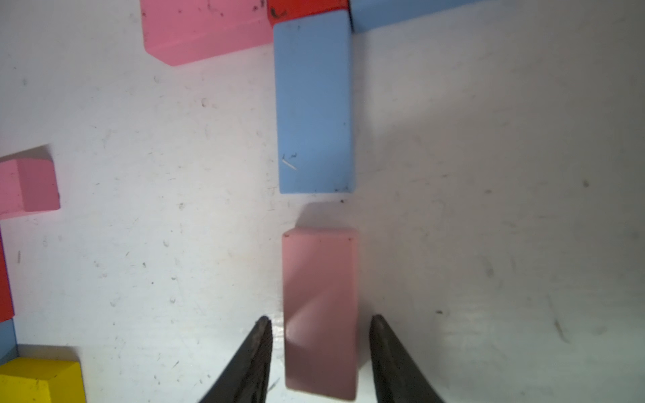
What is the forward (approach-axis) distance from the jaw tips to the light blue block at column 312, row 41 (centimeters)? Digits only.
3.5
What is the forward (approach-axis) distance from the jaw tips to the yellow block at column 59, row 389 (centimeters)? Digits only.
0.8
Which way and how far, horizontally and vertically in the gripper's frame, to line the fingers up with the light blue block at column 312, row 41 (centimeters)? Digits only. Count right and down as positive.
(-0.4, -9.9)
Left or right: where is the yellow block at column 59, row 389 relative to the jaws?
left
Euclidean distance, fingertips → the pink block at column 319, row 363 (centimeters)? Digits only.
1.4
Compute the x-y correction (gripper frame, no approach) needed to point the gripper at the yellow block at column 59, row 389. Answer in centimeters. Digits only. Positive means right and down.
(-15.3, 6.4)
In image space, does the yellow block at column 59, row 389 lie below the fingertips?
yes
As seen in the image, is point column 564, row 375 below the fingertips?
yes
